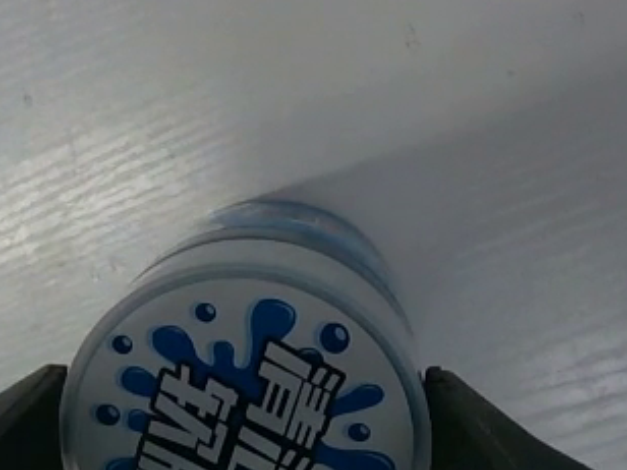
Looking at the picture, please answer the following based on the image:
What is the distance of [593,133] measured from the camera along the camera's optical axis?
0.621 feet

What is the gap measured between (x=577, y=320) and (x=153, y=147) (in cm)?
11.1

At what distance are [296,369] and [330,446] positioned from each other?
1.3 cm

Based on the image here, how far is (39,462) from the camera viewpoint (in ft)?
0.327

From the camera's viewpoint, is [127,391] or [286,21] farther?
[286,21]

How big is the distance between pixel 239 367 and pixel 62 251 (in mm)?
95

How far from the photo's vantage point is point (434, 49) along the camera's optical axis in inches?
7.39

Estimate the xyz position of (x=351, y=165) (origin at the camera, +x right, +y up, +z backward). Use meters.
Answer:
(0.009, 0.016, -0.193)

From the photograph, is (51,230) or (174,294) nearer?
(174,294)

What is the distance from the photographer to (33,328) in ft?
0.666

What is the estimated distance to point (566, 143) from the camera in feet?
0.623

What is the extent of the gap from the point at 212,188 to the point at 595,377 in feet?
0.346

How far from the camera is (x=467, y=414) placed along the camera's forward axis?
115mm

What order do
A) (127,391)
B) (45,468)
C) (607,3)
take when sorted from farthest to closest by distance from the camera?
(607,3), (127,391), (45,468)

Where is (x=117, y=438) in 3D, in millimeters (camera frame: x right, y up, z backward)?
(-31, -32, -124)

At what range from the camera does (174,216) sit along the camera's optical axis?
0.196 meters

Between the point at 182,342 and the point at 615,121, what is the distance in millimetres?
120

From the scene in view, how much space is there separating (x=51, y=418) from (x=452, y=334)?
0.113 m

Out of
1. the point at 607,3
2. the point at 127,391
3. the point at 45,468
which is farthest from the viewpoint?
the point at 607,3

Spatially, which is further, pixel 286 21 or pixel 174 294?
pixel 286 21

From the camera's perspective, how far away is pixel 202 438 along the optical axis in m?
0.123

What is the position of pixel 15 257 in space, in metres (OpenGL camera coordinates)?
(-0.076, -0.006, -0.200)

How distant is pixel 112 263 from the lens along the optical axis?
0.199 m
